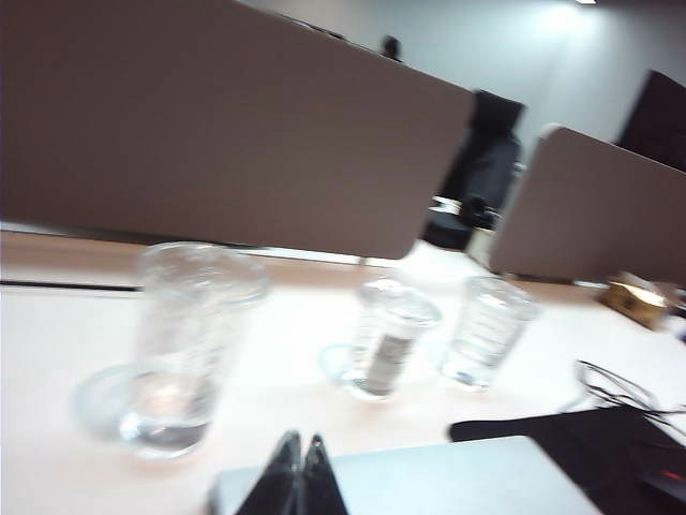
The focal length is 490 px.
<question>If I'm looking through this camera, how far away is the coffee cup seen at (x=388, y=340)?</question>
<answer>490 mm</answer>
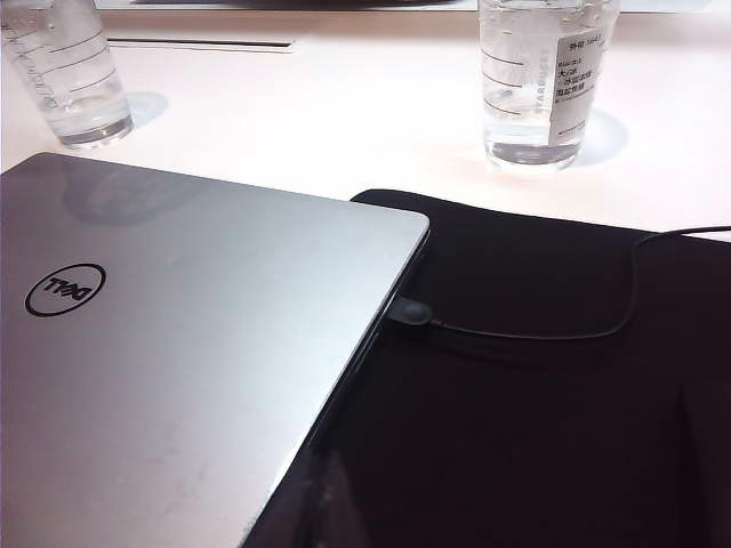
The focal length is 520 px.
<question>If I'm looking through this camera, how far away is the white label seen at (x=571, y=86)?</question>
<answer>309 mm</answer>
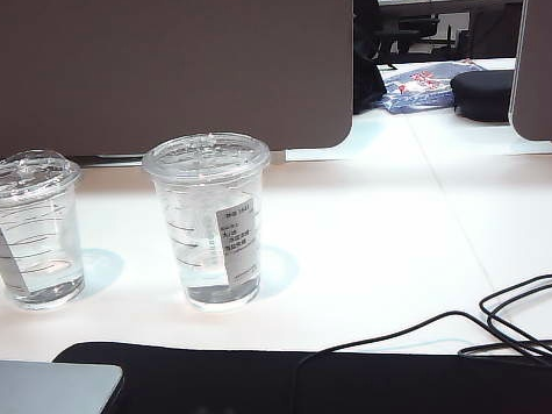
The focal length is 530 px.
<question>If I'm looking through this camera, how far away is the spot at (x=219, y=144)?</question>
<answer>409 mm</answer>
